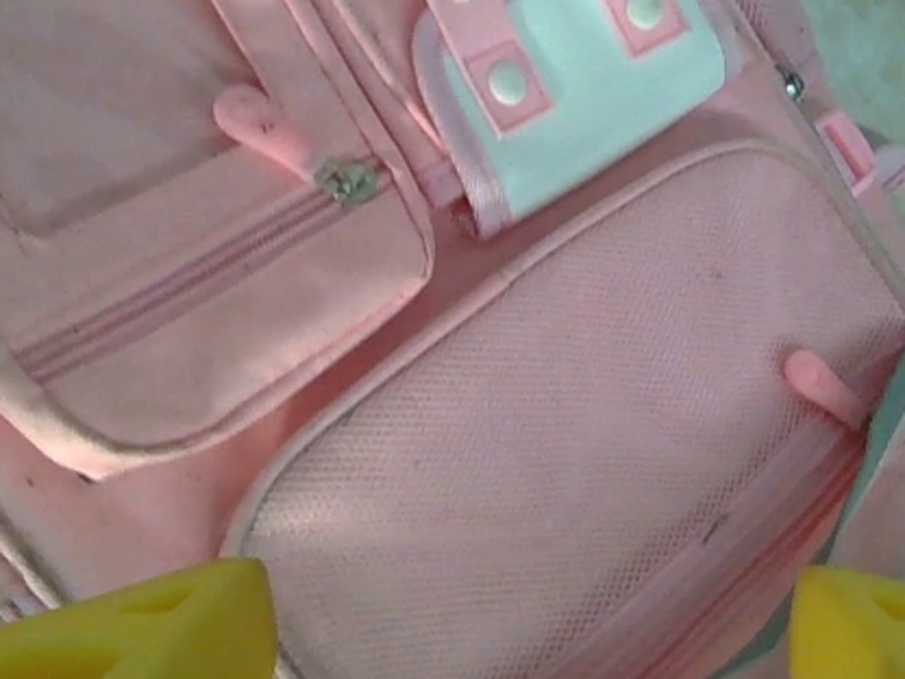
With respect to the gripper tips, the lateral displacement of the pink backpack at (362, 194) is 5cm to the left.
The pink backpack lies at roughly 23cm from the camera.
